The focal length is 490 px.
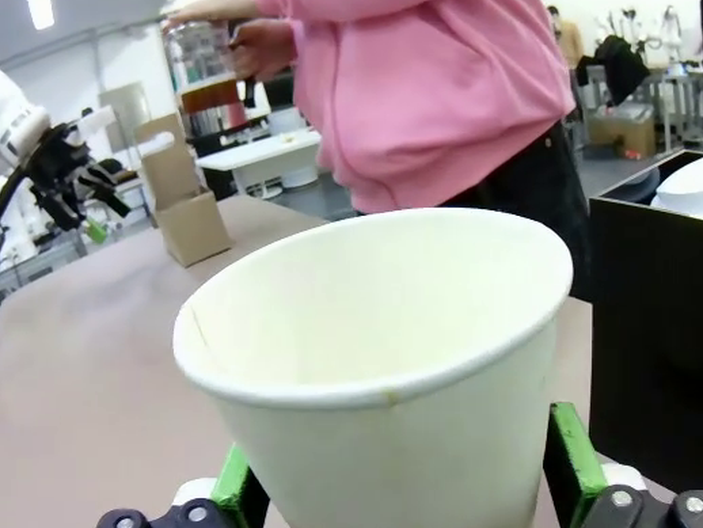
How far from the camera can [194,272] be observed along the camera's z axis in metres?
0.677

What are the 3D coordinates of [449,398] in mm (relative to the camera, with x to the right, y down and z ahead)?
(14, 20, 70)

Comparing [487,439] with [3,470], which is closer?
[487,439]

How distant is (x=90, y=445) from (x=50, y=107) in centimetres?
633.4

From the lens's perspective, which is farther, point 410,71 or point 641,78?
point 641,78

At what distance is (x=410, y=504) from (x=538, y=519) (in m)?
0.167

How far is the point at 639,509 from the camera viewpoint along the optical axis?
0.079m

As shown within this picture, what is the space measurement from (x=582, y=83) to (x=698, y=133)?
132.2 cm

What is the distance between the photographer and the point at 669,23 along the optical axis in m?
3.537

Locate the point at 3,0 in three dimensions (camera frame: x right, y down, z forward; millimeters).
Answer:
(-3119, -2381, 3141)

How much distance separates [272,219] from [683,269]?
0.738 meters

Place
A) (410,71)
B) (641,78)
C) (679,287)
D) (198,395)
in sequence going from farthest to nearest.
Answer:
(641,78) → (410,71) → (198,395) → (679,287)

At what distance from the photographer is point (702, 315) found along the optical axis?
154 millimetres

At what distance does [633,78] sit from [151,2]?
5.235 m

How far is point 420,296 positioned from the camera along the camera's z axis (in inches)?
5.37

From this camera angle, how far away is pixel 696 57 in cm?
368.3

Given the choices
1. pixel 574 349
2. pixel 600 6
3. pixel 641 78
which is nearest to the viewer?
pixel 574 349

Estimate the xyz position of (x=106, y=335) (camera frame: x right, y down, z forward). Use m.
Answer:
(-0.296, 0.082, 0.542)

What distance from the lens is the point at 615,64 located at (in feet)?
11.759

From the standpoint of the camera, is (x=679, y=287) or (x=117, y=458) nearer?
(x=679, y=287)

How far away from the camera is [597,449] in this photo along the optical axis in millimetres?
230

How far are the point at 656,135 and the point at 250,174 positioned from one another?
4.016 metres

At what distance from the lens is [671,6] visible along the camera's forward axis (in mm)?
3549
